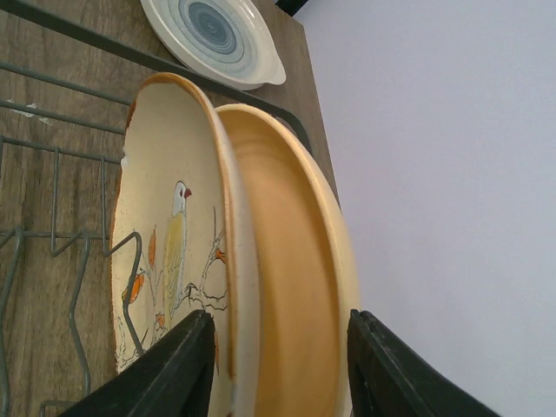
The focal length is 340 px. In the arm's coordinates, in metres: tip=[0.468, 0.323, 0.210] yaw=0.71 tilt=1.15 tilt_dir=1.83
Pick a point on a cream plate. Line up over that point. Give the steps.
Cream plate: at (182, 197)
Where the gripper would land: (76, 369)
Error right in the picture: about -0.011 m (as if seen from straight overhead; perspective puts the point's pixel right of the landing spot)
Error up in the picture: about 0.064 m
Picture right, in the arm's axes = (cos(yaw), sin(yaw)) = (cos(0.71), sin(0.71)) = (0.758, 0.652)
Picture up, in the arm's axes = (-sin(yaw), cos(yaw)) = (-0.652, 0.758)
Move = error right * picture right + error up * picture up = -0.011 * (0.758, 0.652) + 0.064 * (-0.652, 0.758) = (-0.050, 0.041) m
Goal = tip + move = (0.468, 0.323) + (-0.050, 0.041) = (0.418, 0.364) m
Distance to move = sqrt((-0.050)^2 + 0.041^2) = 0.065 m
Lined up before moving (within 0.02 m)? 0.065 >= 0.02, so no
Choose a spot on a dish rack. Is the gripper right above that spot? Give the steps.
Dish rack: at (118, 49)
Where the gripper would land: (76, 369)
Error right in the picture: about -0.054 m (as if seen from straight overhead; perspective puts the point's pixel right of the landing spot)
Error up in the picture: about 0.151 m
Picture right, in the arm's axes = (cos(yaw), sin(yaw)) = (cos(0.71), sin(0.71)) = (0.758, 0.652)
Picture up, in the arm's axes = (-sin(yaw), cos(yaw)) = (-0.652, 0.758)
Move = error right * picture right + error up * picture up = -0.054 * (0.758, 0.652) + 0.151 * (-0.652, 0.758) = (-0.139, 0.079) m
Goal = tip + move = (0.468, 0.323) + (-0.139, 0.079) = (0.329, 0.402) m
Distance to move = sqrt((-0.139)^2 + 0.079^2) = 0.160 m
Lined up (within 0.02 m)? 0.160 >= 0.02, so no
